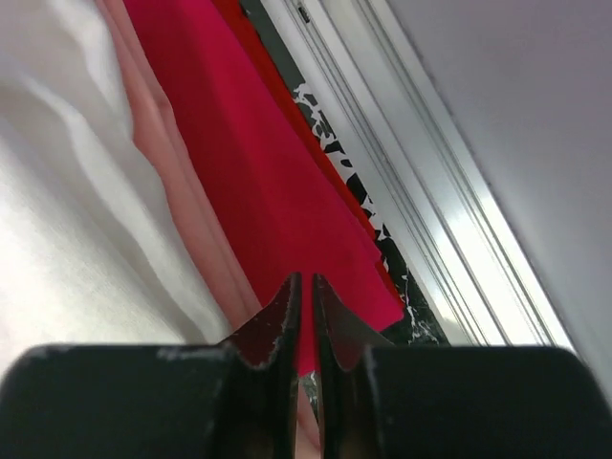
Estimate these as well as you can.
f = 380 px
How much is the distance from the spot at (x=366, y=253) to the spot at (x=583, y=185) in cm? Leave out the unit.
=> 12.1
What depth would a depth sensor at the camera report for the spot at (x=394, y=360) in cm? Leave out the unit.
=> 3.8
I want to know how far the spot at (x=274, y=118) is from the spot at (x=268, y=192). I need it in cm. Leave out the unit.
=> 3.6
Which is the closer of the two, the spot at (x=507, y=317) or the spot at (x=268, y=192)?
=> spot at (x=268, y=192)
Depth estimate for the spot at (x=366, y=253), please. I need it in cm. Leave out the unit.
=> 17.8
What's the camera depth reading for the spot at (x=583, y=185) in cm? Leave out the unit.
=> 19.2
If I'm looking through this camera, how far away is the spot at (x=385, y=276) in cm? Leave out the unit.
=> 18.3
